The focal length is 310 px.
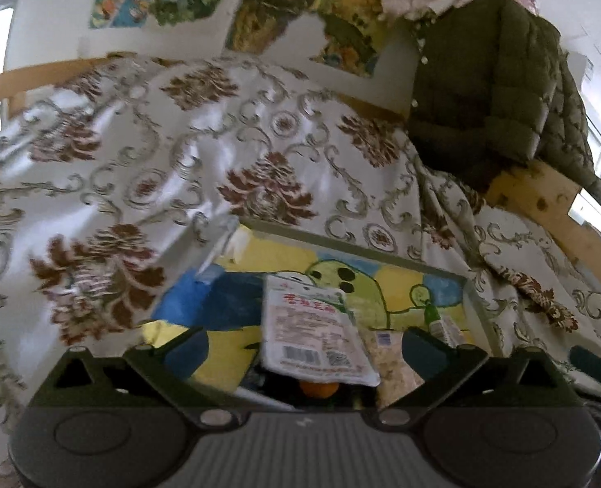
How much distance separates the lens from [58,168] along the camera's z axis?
0.320 meters

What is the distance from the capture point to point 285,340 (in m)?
0.246

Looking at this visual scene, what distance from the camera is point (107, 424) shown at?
0.048m

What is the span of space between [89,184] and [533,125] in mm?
860

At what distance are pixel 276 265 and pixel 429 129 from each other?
2.085ft

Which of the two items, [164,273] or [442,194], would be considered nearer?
[164,273]

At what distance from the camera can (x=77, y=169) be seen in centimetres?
35.1

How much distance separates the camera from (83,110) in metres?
0.429

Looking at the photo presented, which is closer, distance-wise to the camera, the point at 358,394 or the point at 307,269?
the point at 358,394

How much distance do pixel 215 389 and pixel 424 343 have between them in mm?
152

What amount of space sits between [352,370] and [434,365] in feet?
0.470

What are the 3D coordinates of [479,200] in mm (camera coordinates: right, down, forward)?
(373, -95, 553)

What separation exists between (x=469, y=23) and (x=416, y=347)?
34.80 inches

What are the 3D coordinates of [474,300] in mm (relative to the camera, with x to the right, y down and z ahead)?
(243, 77, 370)

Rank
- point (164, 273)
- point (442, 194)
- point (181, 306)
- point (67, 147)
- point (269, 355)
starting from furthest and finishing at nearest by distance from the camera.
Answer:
point (442, 194), point (67, 147), point (164, 273), point (181, 306), point (269, 355)

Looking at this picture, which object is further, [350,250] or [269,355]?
[350,250]

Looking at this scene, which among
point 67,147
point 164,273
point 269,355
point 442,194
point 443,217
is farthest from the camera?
point 442,194

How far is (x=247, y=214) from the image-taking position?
46.7cm

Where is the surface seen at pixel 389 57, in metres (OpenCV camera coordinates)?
(0.323, -0.688, 0.928)

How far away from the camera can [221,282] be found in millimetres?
330

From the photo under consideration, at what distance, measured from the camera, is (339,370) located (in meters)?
0.225

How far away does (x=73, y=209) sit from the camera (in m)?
0.299

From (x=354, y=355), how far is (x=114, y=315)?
223 mm
